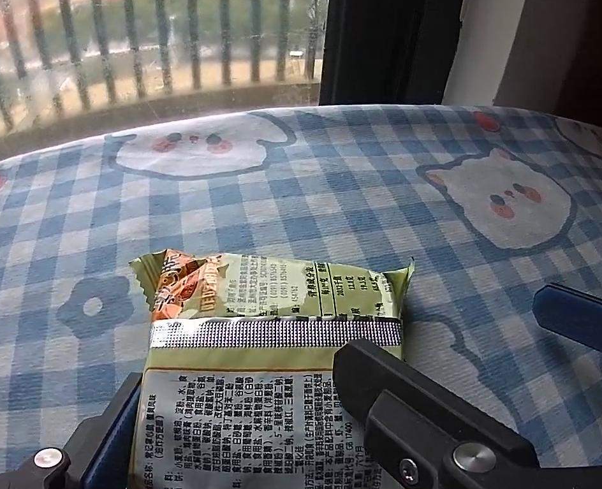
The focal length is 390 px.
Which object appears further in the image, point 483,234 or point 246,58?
point 246,58

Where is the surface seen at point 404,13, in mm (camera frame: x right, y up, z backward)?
(109, 238, -344)

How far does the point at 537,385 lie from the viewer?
0.409ft

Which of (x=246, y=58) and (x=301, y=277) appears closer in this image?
(x=301, y=277)

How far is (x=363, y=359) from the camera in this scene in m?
0.08

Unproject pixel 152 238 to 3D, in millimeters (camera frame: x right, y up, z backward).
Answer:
(-62, 3, -158)

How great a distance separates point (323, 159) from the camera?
0.676 ft

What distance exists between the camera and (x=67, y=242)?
0.15m

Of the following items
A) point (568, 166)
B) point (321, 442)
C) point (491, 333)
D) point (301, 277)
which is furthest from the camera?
point (568, 166)

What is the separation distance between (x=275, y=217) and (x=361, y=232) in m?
0.04

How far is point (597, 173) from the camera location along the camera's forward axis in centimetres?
24.6

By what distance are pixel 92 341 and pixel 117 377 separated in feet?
0.06

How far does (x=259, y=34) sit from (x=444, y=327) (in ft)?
1.24

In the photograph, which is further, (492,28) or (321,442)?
(492,28)

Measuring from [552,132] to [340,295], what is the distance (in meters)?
0.27

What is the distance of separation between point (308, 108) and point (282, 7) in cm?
21.8

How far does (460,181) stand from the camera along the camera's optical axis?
0.678 ft

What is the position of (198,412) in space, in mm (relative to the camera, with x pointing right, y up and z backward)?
(-25, -41, -88)

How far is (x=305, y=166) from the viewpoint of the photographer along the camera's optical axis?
20.0cm

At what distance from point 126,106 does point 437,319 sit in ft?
1.35

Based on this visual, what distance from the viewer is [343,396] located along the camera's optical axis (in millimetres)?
90

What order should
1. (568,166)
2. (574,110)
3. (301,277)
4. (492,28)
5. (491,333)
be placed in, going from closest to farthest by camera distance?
(301,277)
(491,333)
(568,166)
(492,28)
(574,110)

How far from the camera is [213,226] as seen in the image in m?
0.17
